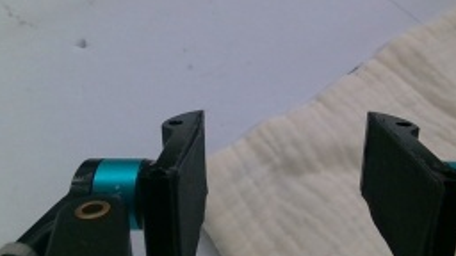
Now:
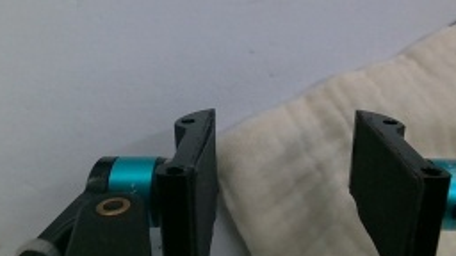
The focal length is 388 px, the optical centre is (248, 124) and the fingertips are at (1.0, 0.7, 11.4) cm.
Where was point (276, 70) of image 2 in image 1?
[225, 121]
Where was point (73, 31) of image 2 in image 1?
[81, 111]
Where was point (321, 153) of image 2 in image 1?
[257, 174]
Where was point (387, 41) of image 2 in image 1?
[301, 91]
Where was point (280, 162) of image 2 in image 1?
[229, 182]
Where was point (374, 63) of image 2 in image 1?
[292, 108]
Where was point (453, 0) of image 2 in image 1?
[350, 55]
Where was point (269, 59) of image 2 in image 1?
[218, 113]
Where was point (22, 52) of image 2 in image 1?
[48, 130]
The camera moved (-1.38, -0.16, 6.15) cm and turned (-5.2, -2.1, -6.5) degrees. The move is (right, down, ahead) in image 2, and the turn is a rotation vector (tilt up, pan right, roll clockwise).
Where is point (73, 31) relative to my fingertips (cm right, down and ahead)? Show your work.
Same point in image 1: (81, 111)
Lens distortion: small
Without the rotation = (81, 111) rotated by (5.2, 2.1, 6.5) degrees = (101, 58)
Disparity in x = 101 - 73 = 28 px
Pixels from centre = 101 - 248 = -147 px
Depth = (focal length · move right - pixels from centre · move ahead) / disparity = (388 · (-1.38) - (-147) · 6.15) / 28 = (-535.44 - (-904.05)) / 28 = 368.61 / 28 = 13.2 cm
Right of the camera = (x - centre x) · depth / focal length = (73 - 248) · 13.2 / 388 = -6.0 cm
Down from the camera = (y - centre y) · depth / focal length = (31 - 124) · 13.2 / 388 = -3.2 cm
Offset = (right, down, depth) - fingertips = (-6.0, -3.2, 13.2) - (1.0, 0.7, 11.4) = (-7.0, -3.9, 1.8) cm
If I closed now, would that point be between the fingertips? no
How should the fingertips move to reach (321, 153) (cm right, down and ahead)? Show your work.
Same point in image 1: (257, 174)
Lens distortion: small
Without the rotation = (257, 174) rotated by (5.2, 2.1, 6.5) degrees = (267, 140)
Disparity in x = 267 - 321 = -54 px
Pixels from centre = 267 - 248 = 19 px
Depth = (focal length · move right - pixels from centre · move ahead) / disparity = (388 · (-1.38) - 19 · 6.15) / (-54) = (-535.44 - 116.85) / (-54) = -652.29 / (-54) = 12.1 cm
Right of the camera = (x - centre x) · depth / focal length = (321 - 248) · 12.1 / 388 = 2.3 cm
Down from the camera = (y - centre y) · depth / focal length = (153 - 124) · 12.1 / 388 = 0.9 cm
Offset = (right, down, depth) - fingertips = (2.3, 0.9, 12.1) - (1.0, 0.7, 11.4) = (1.3, 0.2, 0.7) cm
If I closed now, would that point be between the fingertips? maybe
